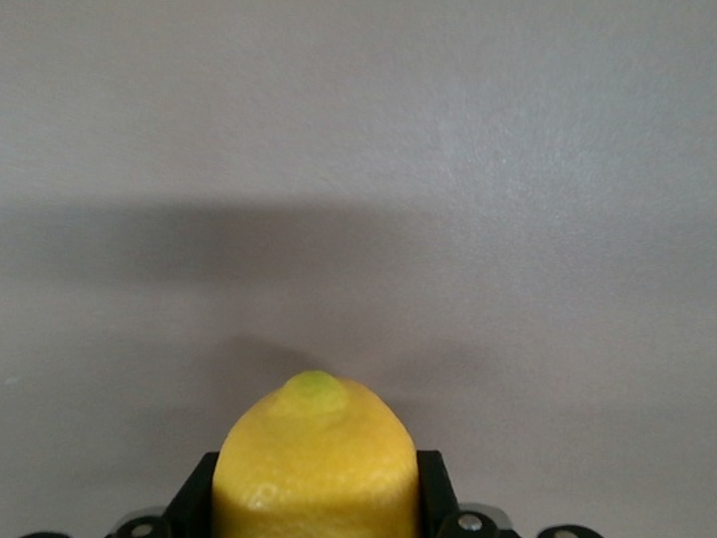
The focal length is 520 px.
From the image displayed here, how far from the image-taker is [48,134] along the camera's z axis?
0.582 ft

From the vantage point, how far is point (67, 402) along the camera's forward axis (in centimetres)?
19.1

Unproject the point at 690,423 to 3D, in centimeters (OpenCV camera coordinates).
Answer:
(12.5, 5.8, 19.1)

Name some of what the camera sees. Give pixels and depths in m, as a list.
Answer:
- lemon [311, 498]: 0.119 m

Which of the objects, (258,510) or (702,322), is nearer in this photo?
(258,510)

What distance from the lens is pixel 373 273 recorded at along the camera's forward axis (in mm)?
183

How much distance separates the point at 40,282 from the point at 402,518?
15.0 centimetres

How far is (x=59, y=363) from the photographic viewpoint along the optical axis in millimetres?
189

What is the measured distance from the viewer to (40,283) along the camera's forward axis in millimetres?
185

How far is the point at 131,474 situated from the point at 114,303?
67 millimetres

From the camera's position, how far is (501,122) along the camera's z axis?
6.94 inches

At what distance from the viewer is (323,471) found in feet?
0.405

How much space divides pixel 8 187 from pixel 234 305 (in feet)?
0.291

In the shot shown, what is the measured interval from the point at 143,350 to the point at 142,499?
0.061 m

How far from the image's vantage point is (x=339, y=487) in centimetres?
12.1

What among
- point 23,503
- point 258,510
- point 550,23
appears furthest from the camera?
point 23,503

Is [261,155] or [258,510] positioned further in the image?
[261,155]

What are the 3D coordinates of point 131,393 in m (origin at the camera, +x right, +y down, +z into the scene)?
(-0.085, 0.046, 0.190)
